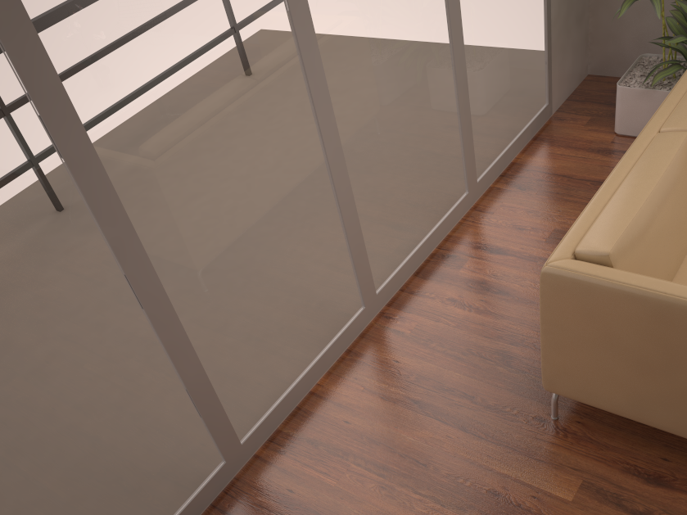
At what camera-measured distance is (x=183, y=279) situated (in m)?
2.51

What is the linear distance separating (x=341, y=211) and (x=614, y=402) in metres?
1.35

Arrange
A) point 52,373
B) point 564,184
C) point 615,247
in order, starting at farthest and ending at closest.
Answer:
point 564,184 > point 615,247 > point 52,373

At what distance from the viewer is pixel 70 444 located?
2.27 m

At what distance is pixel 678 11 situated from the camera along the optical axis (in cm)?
386

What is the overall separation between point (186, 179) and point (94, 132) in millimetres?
376

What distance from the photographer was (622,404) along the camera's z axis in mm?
2571

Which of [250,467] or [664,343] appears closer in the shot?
[664,343]

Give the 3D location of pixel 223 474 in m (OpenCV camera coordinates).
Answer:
(-0.49, 0.89, 2.90)

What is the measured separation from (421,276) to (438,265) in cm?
12

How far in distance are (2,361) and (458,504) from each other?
5.46 ft

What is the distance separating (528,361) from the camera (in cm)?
315

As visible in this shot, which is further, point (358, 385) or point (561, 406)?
point (358, 385)

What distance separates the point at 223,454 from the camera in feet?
9.42

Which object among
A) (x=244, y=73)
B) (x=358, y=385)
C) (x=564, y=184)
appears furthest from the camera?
(x=564, y=184)

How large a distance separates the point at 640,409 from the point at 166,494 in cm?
178

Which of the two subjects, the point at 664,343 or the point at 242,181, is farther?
the point at 242,181

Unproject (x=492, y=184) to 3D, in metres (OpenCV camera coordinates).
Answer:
(0.87, -0.42, 4.29)

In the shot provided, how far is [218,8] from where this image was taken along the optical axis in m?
2.40

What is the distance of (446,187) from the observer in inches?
152

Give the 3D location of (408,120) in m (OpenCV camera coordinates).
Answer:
(0.30, -0.62, 3.42)

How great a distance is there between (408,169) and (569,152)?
4.49 feet

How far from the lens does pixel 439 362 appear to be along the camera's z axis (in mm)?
3259
